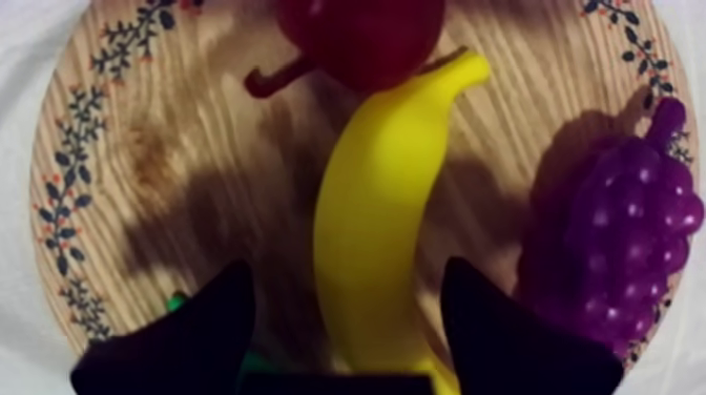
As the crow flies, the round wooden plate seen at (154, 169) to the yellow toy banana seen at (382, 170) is 3.2 inches.
